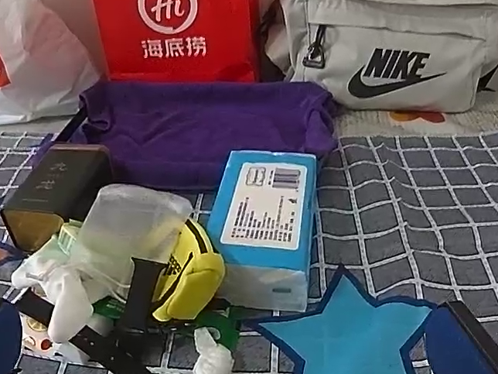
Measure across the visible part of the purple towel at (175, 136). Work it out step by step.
Physical size: about 33.7 cm
Edge pixels: (73, 136), (334, 137)
Size in pixels = sqrt((334 - 73)^2 + (137 - 136)^2) = 261 px
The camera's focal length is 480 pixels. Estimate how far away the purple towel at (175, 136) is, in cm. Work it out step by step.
Depth = focal length * physical size / size in pixels = 480 * 33.7 / 261 = 62.0 cm
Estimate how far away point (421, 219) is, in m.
0.460
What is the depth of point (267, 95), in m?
0.669
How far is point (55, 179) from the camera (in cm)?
46.7
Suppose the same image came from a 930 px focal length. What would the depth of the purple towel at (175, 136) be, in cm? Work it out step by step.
Depth = focal length * physical size / size in pixels = 930 * 33.7 / 261 = 120.1 cm
